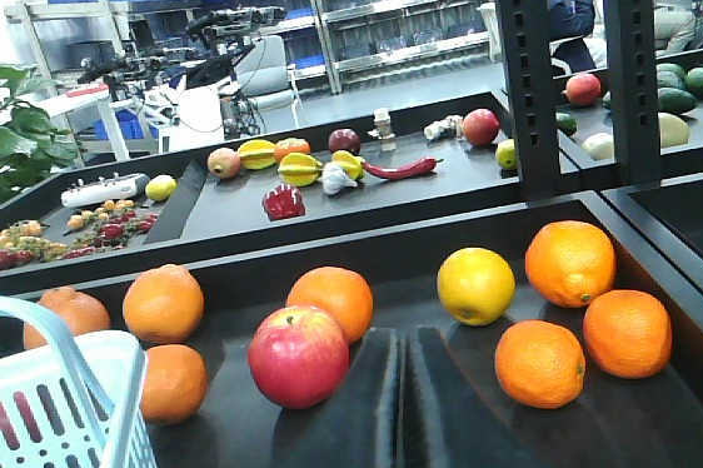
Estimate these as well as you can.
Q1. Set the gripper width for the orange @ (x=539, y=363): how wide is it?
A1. 7.5 centimeters

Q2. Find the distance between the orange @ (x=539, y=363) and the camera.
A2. 51.2 centimeters

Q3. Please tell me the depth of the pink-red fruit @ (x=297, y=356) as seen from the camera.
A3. 57.5 centimeters

